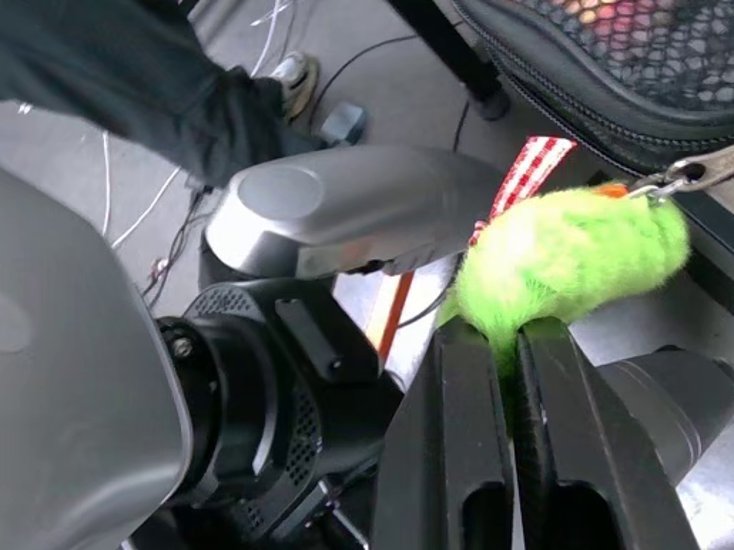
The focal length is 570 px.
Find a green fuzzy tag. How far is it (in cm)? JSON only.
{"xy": [573, 255], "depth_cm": 8.4}
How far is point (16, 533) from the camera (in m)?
0.107
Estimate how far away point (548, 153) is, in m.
0.113
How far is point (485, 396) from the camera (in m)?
0.071
